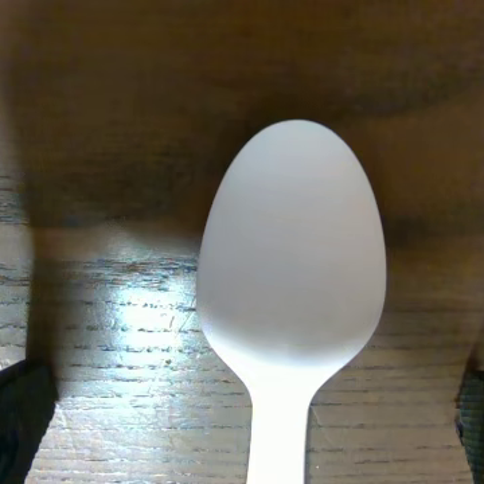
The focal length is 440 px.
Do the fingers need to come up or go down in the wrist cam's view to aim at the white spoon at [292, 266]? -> up
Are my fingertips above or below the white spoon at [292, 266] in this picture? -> below
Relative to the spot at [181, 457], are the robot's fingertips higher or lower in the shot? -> higher
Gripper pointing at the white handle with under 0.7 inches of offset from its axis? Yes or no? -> yes
